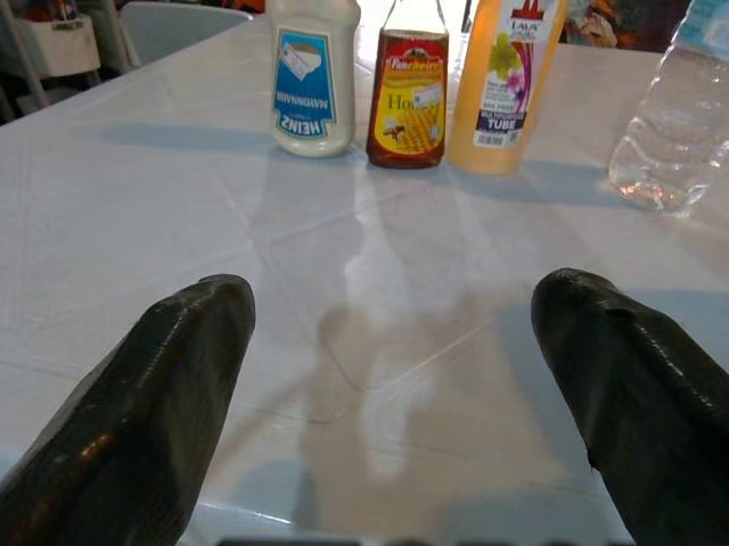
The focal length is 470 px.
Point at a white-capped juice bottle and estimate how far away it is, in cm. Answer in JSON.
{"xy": [515, 33], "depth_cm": 27.1}
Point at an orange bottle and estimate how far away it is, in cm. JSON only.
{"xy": [406, 139], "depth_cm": 31.0}
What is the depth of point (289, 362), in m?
0.185
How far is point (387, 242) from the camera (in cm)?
25.7
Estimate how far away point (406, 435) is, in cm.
16.4
